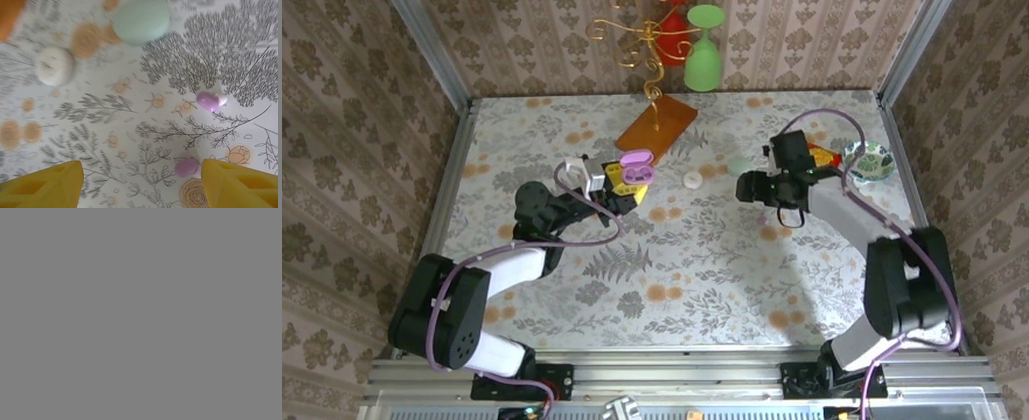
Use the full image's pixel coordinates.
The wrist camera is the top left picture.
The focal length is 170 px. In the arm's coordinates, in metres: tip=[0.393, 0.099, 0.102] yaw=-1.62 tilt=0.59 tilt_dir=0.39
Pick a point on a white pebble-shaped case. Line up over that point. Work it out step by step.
White pebble-shaped case: at (54, 66)
Spot straight below the gripper: (165, 144)
Error right in the image ≈ -0.124 m
Error up in the image ≈ 0.091 m
Image right, in the arm's axes = (cos(yaw), sin(yaw)) = (cos(-1.62), sin(-1.62)) = (-0.049, -0.999)
Image up, in the arm's axes = (-sin(yaw), cos(yaw)) = (0.999, -0.049)
Move = error right × image right + error up × image up = -0.124 × (-0.049, -0.999) + 0.091 × (0.999, -0.049) = (0.097, 0.119) m
Target = tip + move = (0.393, 0.099) + (0.097, 0.119) = (0.490, 0.218) m
Length of the move = √(0.097² + 0.119²) = 0.154 m
Lined up already (within 0.02 m)? 0.154 ≥ 0.02, so no
